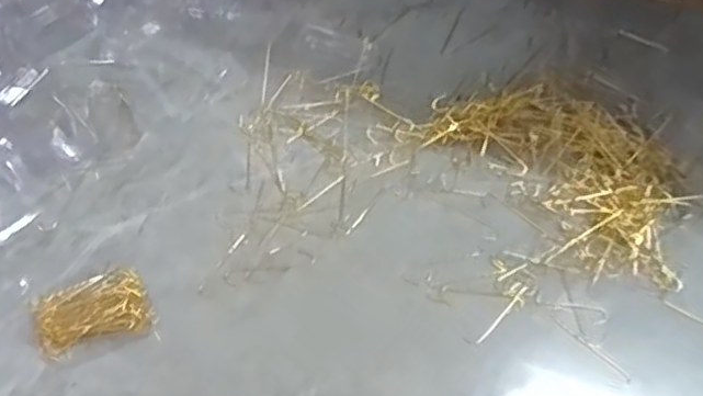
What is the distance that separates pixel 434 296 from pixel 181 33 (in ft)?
1.038

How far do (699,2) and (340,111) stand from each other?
36.2cm

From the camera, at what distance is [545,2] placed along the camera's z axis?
666 mm

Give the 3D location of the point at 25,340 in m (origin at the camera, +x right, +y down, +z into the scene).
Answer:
(-0.209, 0.091, 0.395)

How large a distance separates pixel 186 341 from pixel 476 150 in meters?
0.266

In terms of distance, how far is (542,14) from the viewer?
65.7 centimetres

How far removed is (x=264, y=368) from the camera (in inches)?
16.27

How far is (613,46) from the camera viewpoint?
64.0 centimetres

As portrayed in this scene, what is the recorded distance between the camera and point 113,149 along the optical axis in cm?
50.1

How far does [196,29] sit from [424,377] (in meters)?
0.356

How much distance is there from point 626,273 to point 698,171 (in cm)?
11.6

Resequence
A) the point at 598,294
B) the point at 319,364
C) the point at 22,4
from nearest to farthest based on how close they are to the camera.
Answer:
the point at 319,364 → the point at 598,294 → the point at 22,4

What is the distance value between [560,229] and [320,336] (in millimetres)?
192

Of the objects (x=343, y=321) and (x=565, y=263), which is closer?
(x=343, y=321)

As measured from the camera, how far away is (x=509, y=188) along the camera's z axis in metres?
0.529

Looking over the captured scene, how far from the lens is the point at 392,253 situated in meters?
0.479

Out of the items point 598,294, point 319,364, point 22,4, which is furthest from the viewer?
point 22,4

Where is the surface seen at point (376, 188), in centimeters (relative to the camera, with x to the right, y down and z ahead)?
(1.5, -0.6, 51.0)

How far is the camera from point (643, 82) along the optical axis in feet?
2.014

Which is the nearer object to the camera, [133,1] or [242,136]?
[242,136]

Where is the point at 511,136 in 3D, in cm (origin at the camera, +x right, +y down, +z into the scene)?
(11.6, -4.4, 55.1)

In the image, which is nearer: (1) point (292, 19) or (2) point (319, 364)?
(2) point (319, 364)

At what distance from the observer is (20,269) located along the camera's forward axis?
427mm
